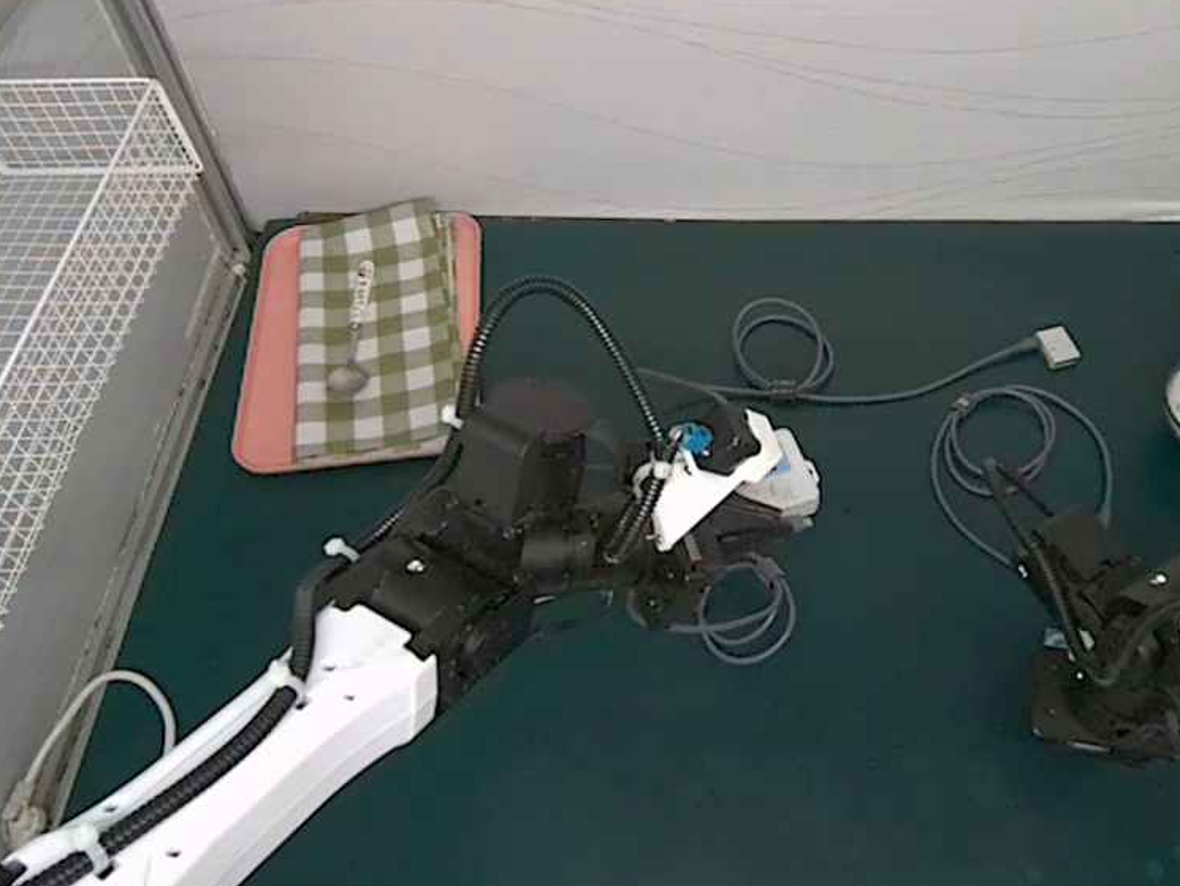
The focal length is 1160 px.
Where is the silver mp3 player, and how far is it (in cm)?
(1060, 349), 111.8 cm
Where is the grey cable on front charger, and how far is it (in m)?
(743, 596), 0.956 m
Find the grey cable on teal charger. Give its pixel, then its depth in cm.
(783, 347), 111.7 cm
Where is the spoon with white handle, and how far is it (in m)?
(352, 378), 1.092 m
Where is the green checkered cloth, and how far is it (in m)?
(377, 286), 1.178 m
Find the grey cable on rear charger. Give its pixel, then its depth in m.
(1035, 400), 1.101 m
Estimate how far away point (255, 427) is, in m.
1.062
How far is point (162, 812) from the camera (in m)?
0.454
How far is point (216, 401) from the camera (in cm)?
107.7
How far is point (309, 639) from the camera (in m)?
0.531
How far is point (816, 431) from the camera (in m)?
1.057
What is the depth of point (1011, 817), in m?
0.863
